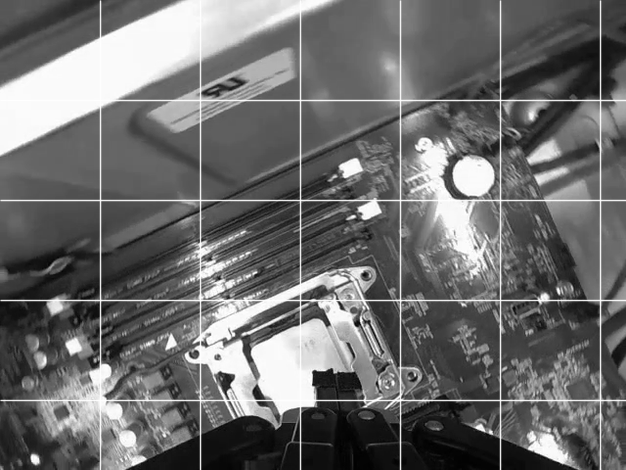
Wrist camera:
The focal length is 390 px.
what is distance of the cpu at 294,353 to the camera about 18.7 cm
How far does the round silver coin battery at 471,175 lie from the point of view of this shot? about 18.6 cm
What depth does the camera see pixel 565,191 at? about 20.7 cm
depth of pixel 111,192 about 11.2 cm
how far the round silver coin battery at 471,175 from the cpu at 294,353 about 12.1 cm
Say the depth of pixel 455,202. about 19.2 cm
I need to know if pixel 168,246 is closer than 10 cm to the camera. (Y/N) N
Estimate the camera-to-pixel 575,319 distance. about 19.4 cm
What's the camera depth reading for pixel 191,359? about 19.5 cm
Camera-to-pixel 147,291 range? about 19.2 cm
